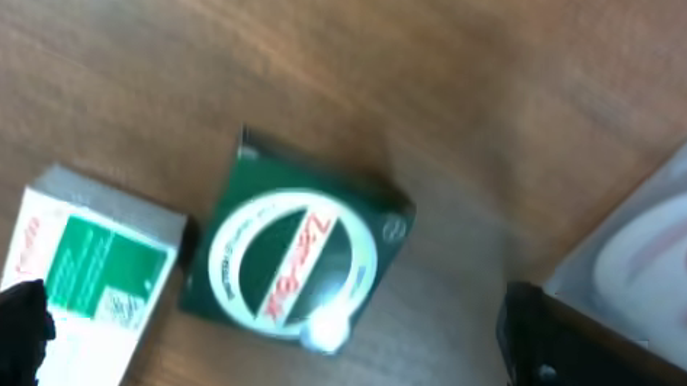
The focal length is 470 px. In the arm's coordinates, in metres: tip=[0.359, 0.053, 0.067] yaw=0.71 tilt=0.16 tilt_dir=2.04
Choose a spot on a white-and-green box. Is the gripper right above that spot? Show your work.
White-and-green box: at (90, 269)
Spot straight below the gripper: (267, 196)
Gap right in the image ≈ -0.057 m
Gap up in the image ≈ -0.026 m
Image right, in the arm's axes = (cos(yaw), sin(yaw)) = (cos(0.71), sin(0.71)) = (0.758, 0.652)
Image up, in the arm's axes = (-sin(yaw), cos(yaw)) = (-0.652, 0.758)
Move = gap right · image right + gap up · image up = -0.057 · (0.758, 0.652) + (-0.026) · (-0.652, 0.758) = (-0.026, -0.057) m
Goal = tip + move = (0.359, 0.053) + (-0.026, -0.057) = (0.333, -0.004) m
Distance to move = √((-0.026)² + (-0.057)²) = 0.063 m
Lined up (within 0.02 m)? 0.063 ≥ 0.02, so no
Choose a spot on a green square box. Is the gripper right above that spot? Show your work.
Green square box: at (295, 257)
Spot straight below the gripper: (267, 196)
Gap right in the image ≈ 0.010 m
Gap up in the image ≈ -0.023 m
Image right, in the arm's axes = (cos(yaw), sin(yaw)) = (cos(0.71), sin(0.71)) = (0.758, 0.652)
Image up, in the arm's axes = (-sin(yaw), cos(yaw)) = (-0.652, 0.758)
Move = gap right · image right + gap up · image up = 0.010 · (0.758, 0.652) + (-0.023) · (-0.652, 0.758) = (0.023, -0.011) m
Goal = tip + move = (0.359, 0.053) + (0.023, -0.011) = (0.382, 0.042) m
Distance to move = √(0.023² + (-0.011)²) = 0.025 m
Lined up (within 0.02 m)? 0.025 ≥ 0.02, so no
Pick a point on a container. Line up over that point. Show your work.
Container: at (668, 269)
Spot straight below the gripper: (267, 196)
Gap right in the image ≈ 0.129 m
Gap up in the image ≈ -0.024 m
Image right, in the arm's axes = (cos(yaw), sin(yaw)) = (cos(0.71), sin(0.71)) = (0.758, 0.652)
Image up, in the arm's axes = (-sin(yaw), cos(yaw)) = (-0.652, 0.758)
Move = gap right · image right + gap up · image up = 0.129 · (0.758, 0.652) + (-0.024) · (-0.652, 0.758) = (0.113, 0.066) m
Goal = tip + move = (0.359, 0.053) + (0.113, 0.066) = (0.472, 0.119) m
Distance to move = √(0.113² + 0.066²) = 0.131 m
Lined up before the move (within 0.02 m)? 0.131 ≥ 0.02, so no
